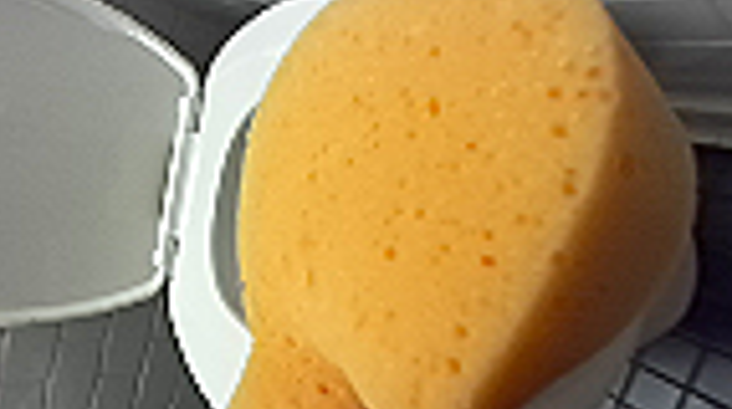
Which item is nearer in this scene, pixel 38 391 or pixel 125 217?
pixel 125 217

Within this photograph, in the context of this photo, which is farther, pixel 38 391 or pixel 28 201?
pixel 38 391

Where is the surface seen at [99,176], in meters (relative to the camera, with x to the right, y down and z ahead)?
(-0.309, -0.033, 0.499)

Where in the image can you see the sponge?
(458, 207)

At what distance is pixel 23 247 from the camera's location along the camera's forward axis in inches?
18.34

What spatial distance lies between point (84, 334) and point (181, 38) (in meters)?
0.56

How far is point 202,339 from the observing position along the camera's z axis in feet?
1.43

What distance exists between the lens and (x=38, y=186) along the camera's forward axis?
0.47 meters

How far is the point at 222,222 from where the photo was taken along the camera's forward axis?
0.49 m

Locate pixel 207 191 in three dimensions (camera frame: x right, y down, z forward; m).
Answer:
(-0.178, -0.014, 0.490)

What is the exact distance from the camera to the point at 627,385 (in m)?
0.55

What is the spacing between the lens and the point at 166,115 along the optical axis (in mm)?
520

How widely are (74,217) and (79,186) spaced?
0.117ft

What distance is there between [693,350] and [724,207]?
0.531 ft

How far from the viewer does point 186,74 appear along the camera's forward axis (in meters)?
0.52

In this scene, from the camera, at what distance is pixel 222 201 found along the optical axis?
489 millimetres

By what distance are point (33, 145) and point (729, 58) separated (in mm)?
644
